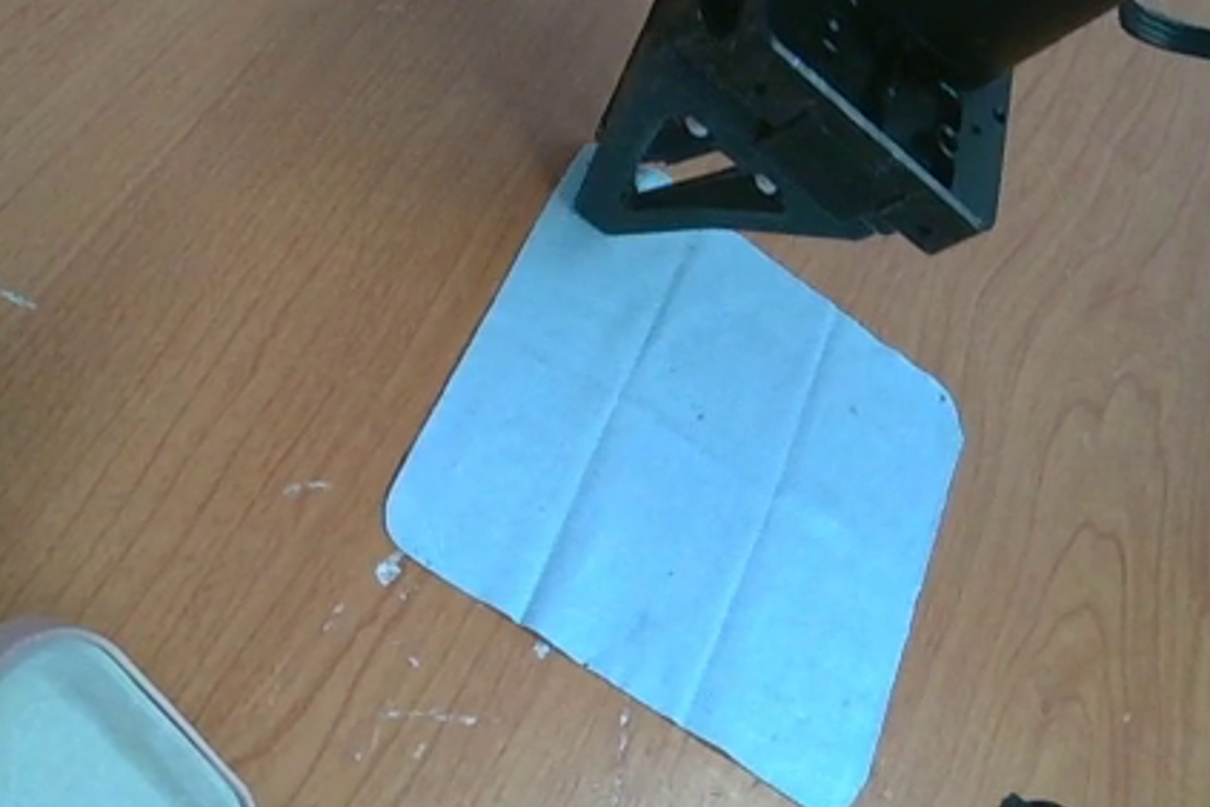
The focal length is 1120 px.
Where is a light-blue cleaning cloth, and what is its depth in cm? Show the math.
Pixel: (673, 465)
Edges: (476, 335), (912, 609)
Span in the image = sqrt((912 - 476)**2 + (609 - 335)**2) = 515 px
Real span ~ 14.0 cm
Distance = focal length * real span / span in the image = 1120 * 14.0 / 515 = 30.4 cm
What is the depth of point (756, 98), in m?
0.205
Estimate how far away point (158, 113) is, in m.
0.262
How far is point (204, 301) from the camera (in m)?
0.252
